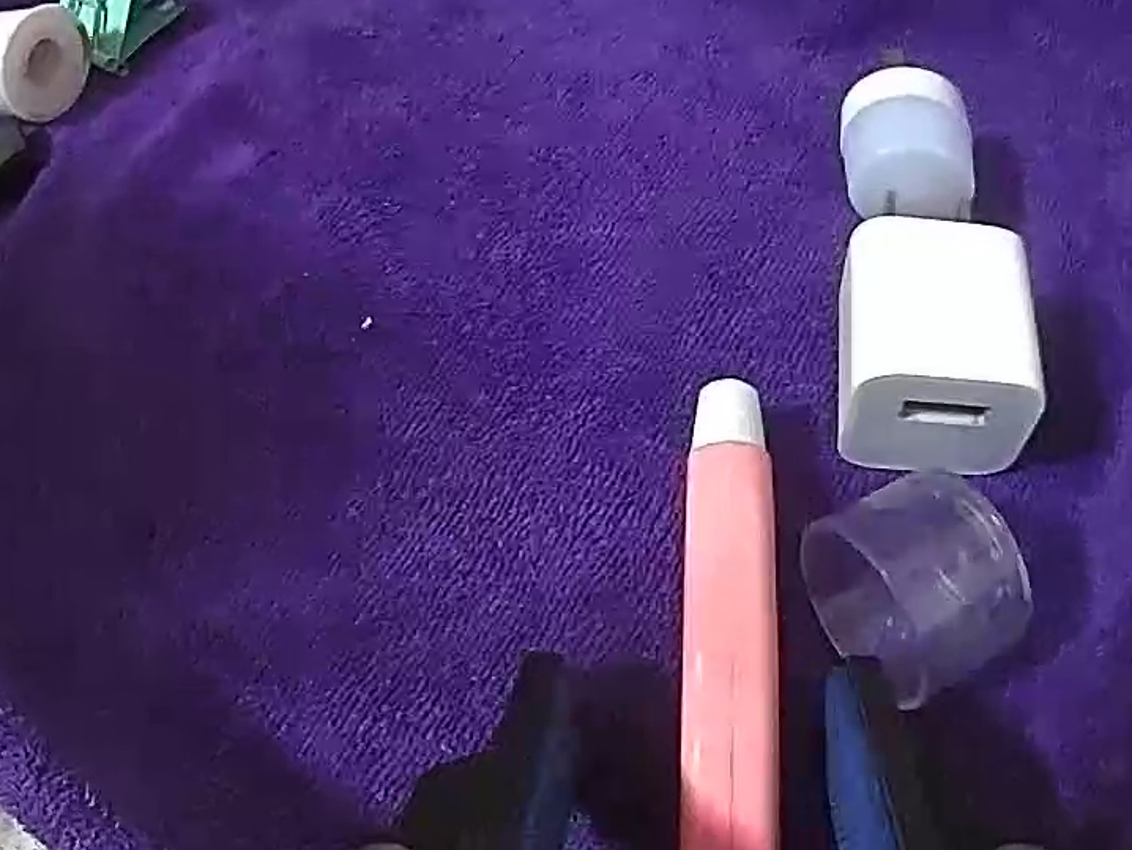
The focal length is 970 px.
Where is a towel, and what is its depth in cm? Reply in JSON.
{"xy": [446, 309], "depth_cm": 16.1}
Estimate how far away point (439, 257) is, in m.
0.166
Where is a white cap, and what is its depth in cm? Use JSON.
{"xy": [902, 139], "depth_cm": 15.2}
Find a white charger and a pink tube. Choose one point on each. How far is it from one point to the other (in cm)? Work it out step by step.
White charger: pixel (932, 344), depth ≈ 12.5 cm
Pink tube: pixel (727, 689), depth ≈ 11.4 cm
Offset in the image plane ≈ 5.0 cm
Depth offset = 12.5 - 11.4 = 1.1 cm
Total distance = √(offset in the image plane² + depth offset²) = √(5.0² + 1.1²) = 5.1 cm
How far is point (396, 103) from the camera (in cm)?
18.7
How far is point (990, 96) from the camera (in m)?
0.175
